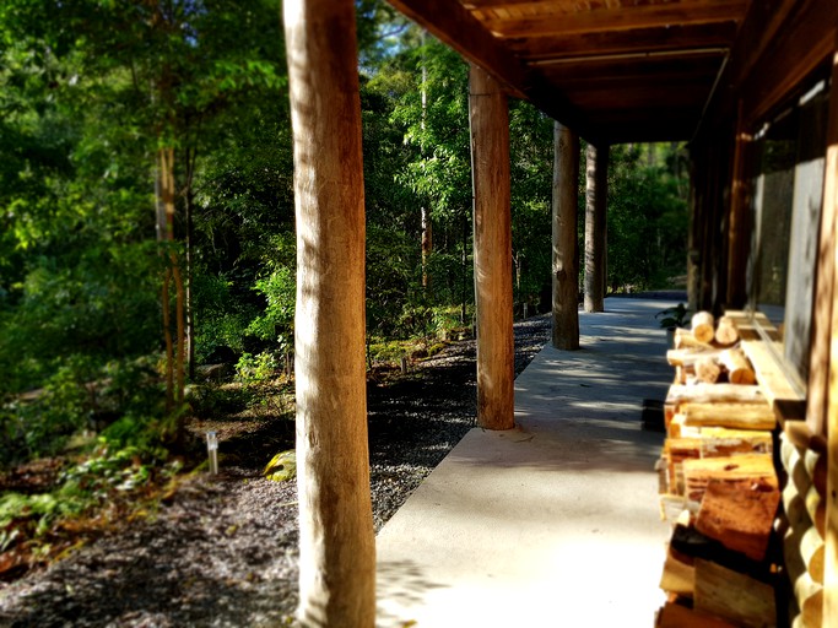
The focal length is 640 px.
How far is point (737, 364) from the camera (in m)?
3.06
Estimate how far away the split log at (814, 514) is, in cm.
185.6
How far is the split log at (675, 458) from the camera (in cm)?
274.0
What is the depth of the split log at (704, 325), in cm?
389.8
